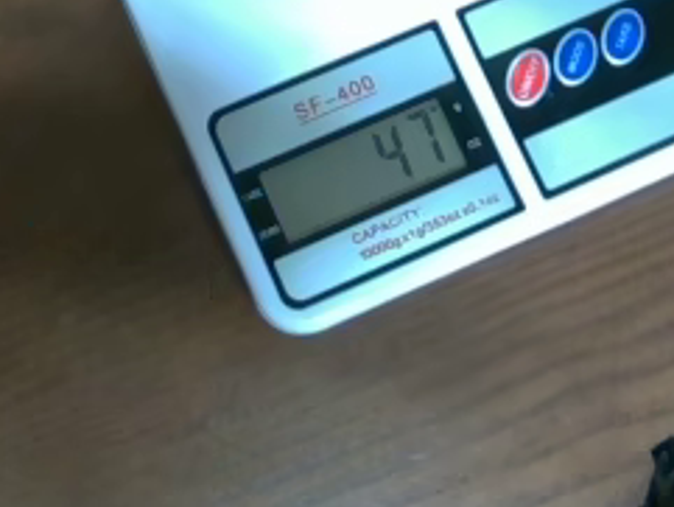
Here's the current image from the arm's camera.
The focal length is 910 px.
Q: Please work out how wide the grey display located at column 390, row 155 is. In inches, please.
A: About 0.8in.
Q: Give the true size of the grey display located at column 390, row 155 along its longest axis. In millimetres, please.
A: 51mm end to end.
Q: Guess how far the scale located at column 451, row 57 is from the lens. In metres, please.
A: 0.240m from the camera.
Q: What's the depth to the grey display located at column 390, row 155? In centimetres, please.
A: Roughly 23.6cm.
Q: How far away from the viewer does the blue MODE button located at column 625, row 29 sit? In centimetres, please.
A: About 24.2cm from the camera.
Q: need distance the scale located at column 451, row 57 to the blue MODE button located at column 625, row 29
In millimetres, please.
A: 48mm
